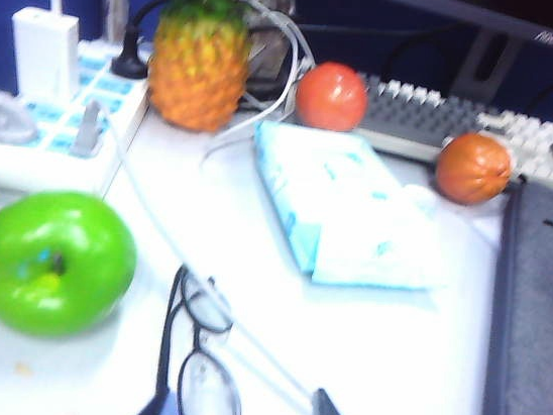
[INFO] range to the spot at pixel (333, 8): 24.7 in.
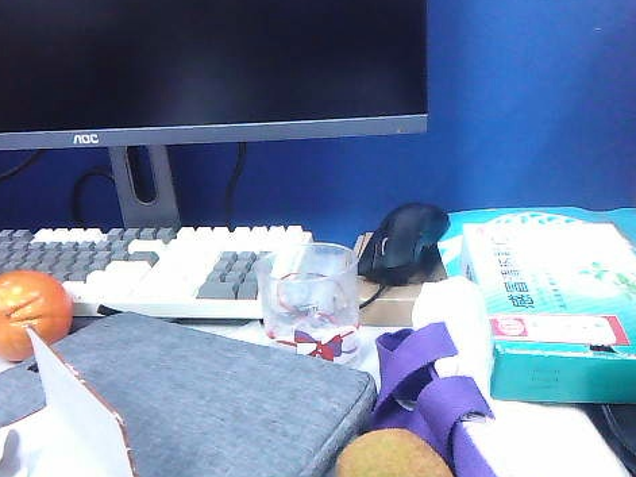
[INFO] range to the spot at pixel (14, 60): 21.8 in.
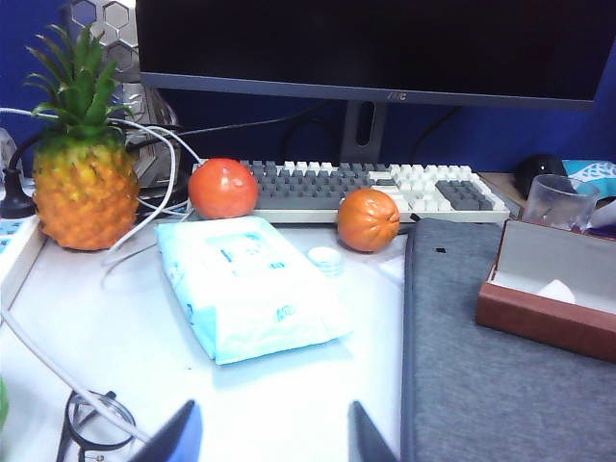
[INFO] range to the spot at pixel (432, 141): 29.1 in.
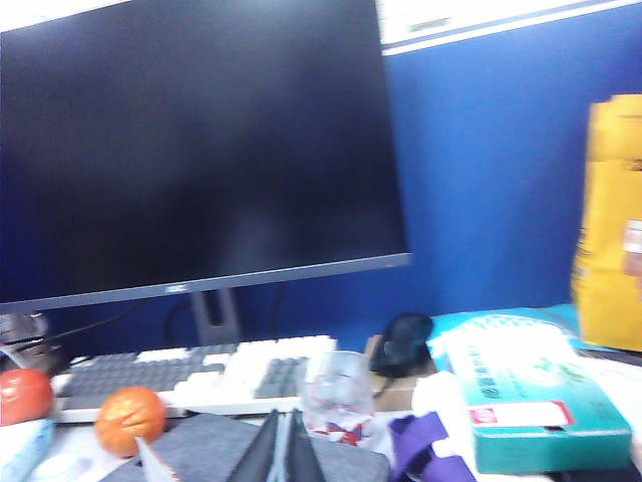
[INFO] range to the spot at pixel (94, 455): 21.6 in.
